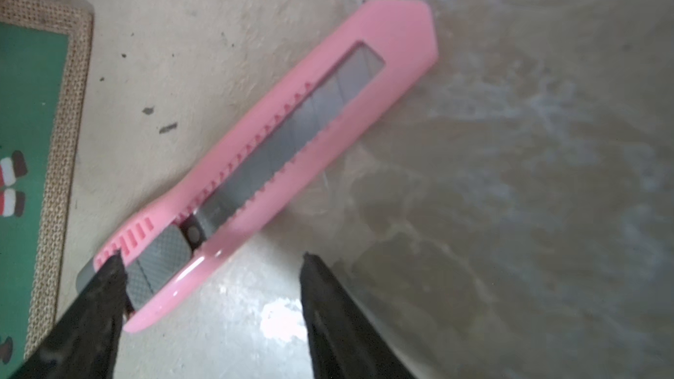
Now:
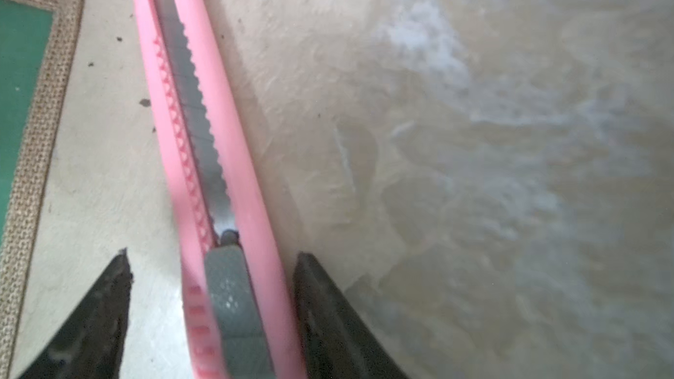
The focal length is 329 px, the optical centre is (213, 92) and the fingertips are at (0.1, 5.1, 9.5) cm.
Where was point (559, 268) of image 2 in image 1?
[513, 253]
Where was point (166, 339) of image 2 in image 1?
[174, 317]
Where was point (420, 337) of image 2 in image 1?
[388, 317]
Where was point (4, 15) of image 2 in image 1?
[28, 41]
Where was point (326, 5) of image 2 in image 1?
[296, 15]
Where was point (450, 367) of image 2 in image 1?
[416, 344]
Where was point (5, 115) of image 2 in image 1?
[34, 127]
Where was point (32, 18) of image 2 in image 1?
[51, 42]
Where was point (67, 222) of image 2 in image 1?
[91, 217]
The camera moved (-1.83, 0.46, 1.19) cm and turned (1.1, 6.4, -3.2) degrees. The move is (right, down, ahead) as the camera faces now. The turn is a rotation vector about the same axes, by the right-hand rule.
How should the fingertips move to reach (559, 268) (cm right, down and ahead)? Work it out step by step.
Same point in image 1: (513, 253)
Lens distortion: small
Without the rotation = (513, 253) rotated by (-1.1, -6.4, 3.2) degrees = (446, 261)
Disparity in x = 446 - 559 = -113 px
Pixels from centre = 446 - 213 = 233 px
Depth = (focal length * move right - pixels from centre * move ahead) / disparity = (329 * (-1.83) - 233 * 1.19) / (-113) = (-602.07 - 277.27) / (-113) = -879.34 / (-113) = 7.8 cm
Right of the camera ~ 8.2 cm
Down from the camera ~ 3.9 cm
From the fingertips = (right, down, depth) - fingertips = (8.2, 3.9, 7.8) - (0.1, 5.1, 9.5) = (8.1, -1.2, -1.7) cm
If I closed now, would that point be between the fingertips? no
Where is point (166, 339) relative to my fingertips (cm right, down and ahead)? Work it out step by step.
Same point in image 1: (174, 317)
Lens distortion: small
Without the rotation = (174, 317) rotated by (-1.1, -6.4, 3.2) degrees = (122, 328)
Disparity in x = 122 - 166 = -44 px
Pixels from centre = 122 - 213 = -91 px
Depth = (focal length * move right - pixels from centre * move ahead) / disparity = (329 * (-1.83) - (-91) * 1.19) / (-44) = (-602.07 - (-108.29)) / (-44) = -493.78 / (-44) = 11.2 cm
Right of the camera ~ -1.6 cm
Down from the camera ~ 7.9 cm
From the fingertips = (right, down, depth) - fingertips = (-1.6, 7.9, 11.2) - (0.1, 5.1, 9.5) = (-1.7, 2.8, 1.7) cm
If I closed now, would that point be between the fingertips? no
